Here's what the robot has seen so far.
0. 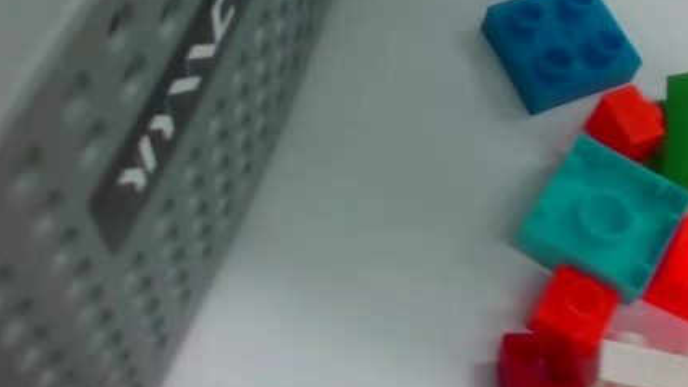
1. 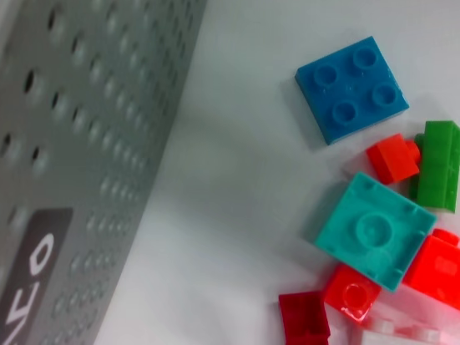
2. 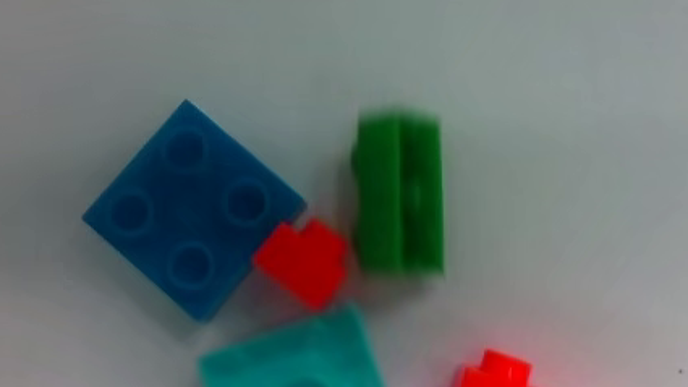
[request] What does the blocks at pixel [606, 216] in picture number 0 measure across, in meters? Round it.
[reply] 0.03 metres
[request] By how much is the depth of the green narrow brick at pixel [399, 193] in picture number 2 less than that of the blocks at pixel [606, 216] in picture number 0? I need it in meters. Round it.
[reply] 0.06 metres
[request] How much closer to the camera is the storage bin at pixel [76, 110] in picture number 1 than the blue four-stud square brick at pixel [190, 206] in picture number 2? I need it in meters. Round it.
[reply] 0.09 metres
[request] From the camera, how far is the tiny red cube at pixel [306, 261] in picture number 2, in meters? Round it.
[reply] 0.18 metres
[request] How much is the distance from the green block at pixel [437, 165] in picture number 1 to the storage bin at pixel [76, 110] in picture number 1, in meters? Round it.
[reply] 0.14 metres
